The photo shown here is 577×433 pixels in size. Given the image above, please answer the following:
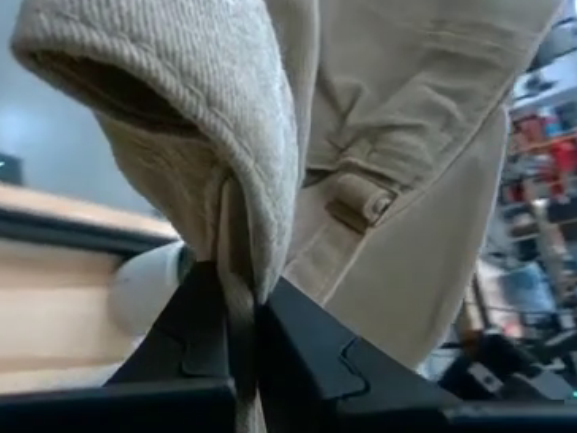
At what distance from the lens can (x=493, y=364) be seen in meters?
0.38

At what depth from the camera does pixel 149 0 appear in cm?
7.8

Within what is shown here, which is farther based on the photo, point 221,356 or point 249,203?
point 249,203

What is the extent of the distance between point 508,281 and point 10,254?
2.57 m

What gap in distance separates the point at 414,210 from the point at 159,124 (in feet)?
0.41

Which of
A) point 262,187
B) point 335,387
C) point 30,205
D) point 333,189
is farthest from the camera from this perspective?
point 30,205

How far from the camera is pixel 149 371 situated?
0.06 meters

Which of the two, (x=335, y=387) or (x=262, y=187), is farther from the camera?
(x=262, y=187)

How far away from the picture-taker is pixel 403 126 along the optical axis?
194mm

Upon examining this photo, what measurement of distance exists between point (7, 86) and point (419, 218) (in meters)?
1.63

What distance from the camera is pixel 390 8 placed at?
200 millimetres

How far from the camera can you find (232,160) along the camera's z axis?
0.09m

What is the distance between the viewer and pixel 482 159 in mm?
195

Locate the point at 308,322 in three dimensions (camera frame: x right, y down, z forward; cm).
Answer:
(0.3, 1.6, 8.1)

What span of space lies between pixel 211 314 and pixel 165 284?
347 millimetres

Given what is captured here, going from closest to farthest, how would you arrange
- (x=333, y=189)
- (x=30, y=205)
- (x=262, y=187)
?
1. (x=262, y=187)
2. (x=333, y=189)
3. (x=30, y=205)

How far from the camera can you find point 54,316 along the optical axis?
0.38 metres

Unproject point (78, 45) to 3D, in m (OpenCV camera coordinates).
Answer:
(-0.031, -0.025, 0.071)

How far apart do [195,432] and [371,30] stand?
7.40 inches

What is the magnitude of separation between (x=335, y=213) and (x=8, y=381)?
285 millimetres

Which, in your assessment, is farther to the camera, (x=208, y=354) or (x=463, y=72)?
(x=463, y=72)

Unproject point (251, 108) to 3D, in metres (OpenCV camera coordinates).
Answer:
(-0.007, -0.019, 0.089)

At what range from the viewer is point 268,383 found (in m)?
0.09
